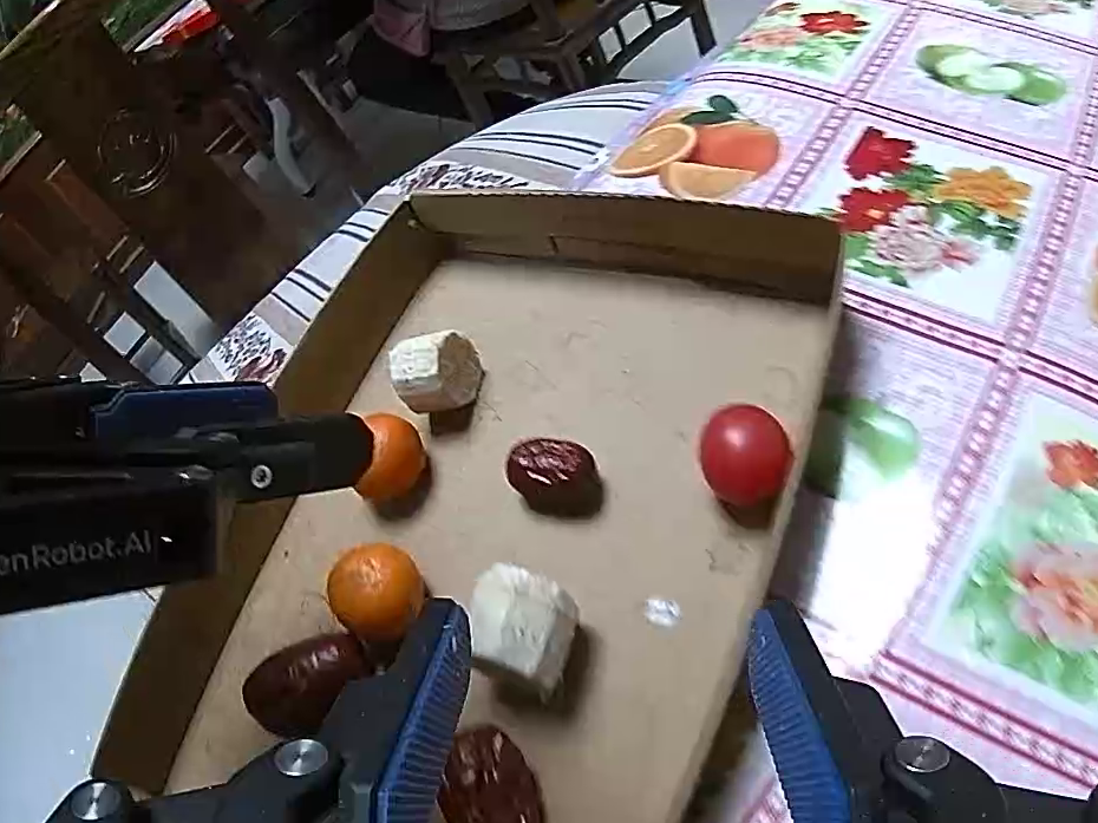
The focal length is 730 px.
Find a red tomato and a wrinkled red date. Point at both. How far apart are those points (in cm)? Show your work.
Red tomato: pixel (746, 456), depth ≈ 22.1 cm
Wrinkled red date: pixel (490, 803), depth ≈ 18.7 cm
Difference in the image plane ≈ 12.5 cm
Depth difference = 22.1 − 18.7 = 3.4 cm
Total distance = √(difference in the image plane² + depth difference²) = √(12.5² + 3.4²) = 13.0 cm
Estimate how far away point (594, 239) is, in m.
0.30
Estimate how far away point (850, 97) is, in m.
0.34
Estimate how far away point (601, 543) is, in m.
0.24
